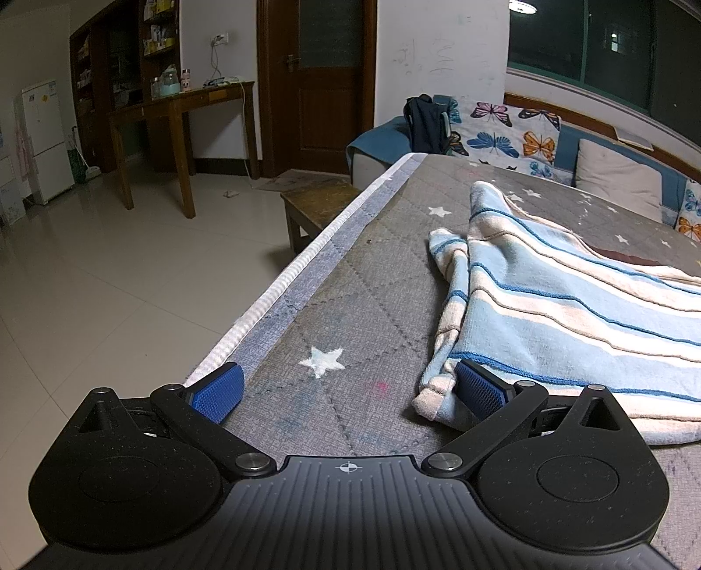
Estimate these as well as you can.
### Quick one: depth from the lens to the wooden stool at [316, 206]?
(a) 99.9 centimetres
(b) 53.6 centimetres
a

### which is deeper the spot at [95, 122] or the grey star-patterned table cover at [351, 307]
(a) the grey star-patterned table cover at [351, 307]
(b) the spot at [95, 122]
b

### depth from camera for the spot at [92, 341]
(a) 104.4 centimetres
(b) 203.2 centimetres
a

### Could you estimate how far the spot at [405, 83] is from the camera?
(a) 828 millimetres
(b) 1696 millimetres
b

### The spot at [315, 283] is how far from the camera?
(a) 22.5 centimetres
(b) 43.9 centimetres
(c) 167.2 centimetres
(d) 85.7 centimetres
a

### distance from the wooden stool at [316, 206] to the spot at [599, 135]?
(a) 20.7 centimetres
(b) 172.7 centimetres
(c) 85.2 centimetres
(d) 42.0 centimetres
b

